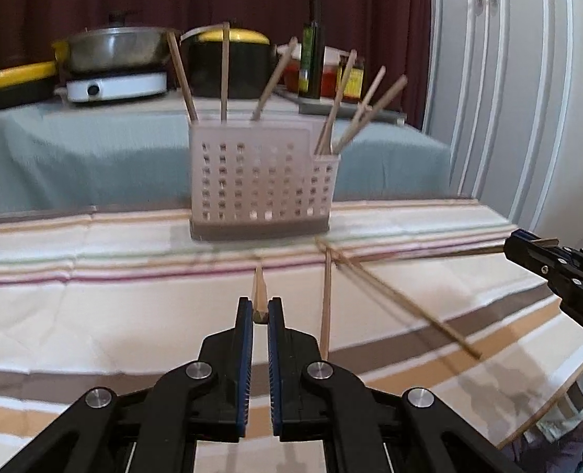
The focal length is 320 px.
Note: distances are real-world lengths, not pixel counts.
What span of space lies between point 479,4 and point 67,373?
1.362 metres

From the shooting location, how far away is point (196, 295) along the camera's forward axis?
0.977 ft

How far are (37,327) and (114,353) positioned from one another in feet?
0.287

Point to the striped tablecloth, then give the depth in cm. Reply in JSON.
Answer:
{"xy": [51, 298], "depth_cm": 25.2}

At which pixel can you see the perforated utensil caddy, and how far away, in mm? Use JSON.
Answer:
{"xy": [261, 185], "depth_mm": 370}

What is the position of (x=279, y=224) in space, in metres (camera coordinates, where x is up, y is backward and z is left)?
(0.015, -0.405, 0.015)

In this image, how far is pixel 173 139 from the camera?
0.547m

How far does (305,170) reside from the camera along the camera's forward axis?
14.95 inches

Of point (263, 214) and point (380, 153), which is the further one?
point (380, 153)

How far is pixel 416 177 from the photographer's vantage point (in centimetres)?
73.2

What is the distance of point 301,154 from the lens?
366 millimetres

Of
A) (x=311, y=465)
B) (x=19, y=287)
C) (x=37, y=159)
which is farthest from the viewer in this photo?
(x=37, y=159)

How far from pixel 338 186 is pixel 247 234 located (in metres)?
0.338

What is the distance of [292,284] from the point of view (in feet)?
1.087

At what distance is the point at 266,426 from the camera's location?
18.9 centimetres

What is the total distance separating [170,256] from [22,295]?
7.03 inches

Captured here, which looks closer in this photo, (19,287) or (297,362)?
(297,362)

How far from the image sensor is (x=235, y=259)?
362mm

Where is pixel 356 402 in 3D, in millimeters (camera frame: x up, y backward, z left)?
(-40, -70, -16)
